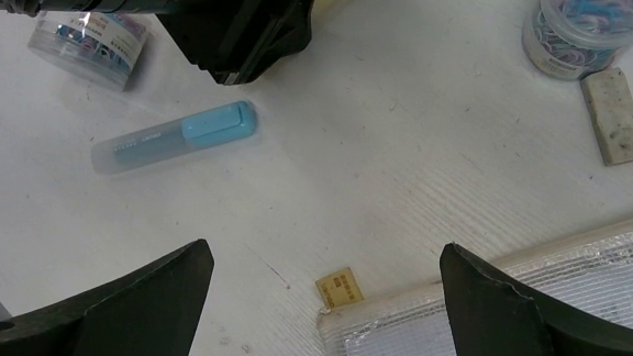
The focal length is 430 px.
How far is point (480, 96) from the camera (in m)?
0.27
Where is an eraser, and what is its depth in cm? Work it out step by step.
Position in the image: (620, 133)
Edges: (599, 73), (628, 161)
Apparent size = √((628 - 599)² + (161 - 73)²) = 93 px
True size ≈ 5.3 cm
Depth = focal length × true size / apparent size = 430 × 5.3 / 93 = 24.5 cm
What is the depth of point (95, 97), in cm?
31.8
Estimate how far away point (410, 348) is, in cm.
24.4
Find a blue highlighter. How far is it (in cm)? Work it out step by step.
Position in the image: (217, 126)
Edges: (169, 122), (178, 156)
Apparent size = √((178 - 169)² + (156 - 122)²) = 35 px
True size ≈ 2.3 cm
Depth = focal length × true size / apparent size = 430 × 2.3 / 35 = 28.3 cm
